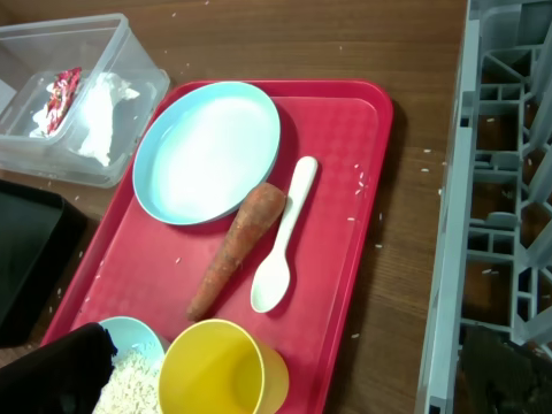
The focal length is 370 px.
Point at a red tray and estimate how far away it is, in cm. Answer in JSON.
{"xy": [131, 282], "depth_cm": 39.4}
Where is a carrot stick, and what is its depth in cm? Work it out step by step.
Pixel: (263, 202)
Opposite edges: (190, 302), (276, 188)
Size in the image = sqrt((276 - 190)^2 + (302 - 188)^2) = 143 px
Real size ≈ 13.0 cm
Depth = focal length * real size / size in the image = 370 * 13.0 / 143 = 33.6 cm
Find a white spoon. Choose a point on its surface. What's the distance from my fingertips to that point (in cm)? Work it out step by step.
Where the fingertips would meet: at (284, 342), depth ≈ 9.5 cm
White spoon: at (271, 280), depth ≈ 33.1 cm
Forward = object depth - fingertip depth = 33.1 - 9.5 = 23.6 cm
Right of the fingertips ≈ -1.1 cm
Down from the fingertips ≈ 3.1 cm
Total distance = sqrt(forward^2 + right^2 + down^2) = sqrt(23.6^2 + (-1.1)^2 + 3.1^2) = 23.8 cm
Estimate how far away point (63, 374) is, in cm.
7.6
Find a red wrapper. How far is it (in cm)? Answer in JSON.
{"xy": [67, 78], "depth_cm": 53.0}
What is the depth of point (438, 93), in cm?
36.8
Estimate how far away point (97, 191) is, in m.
0.474
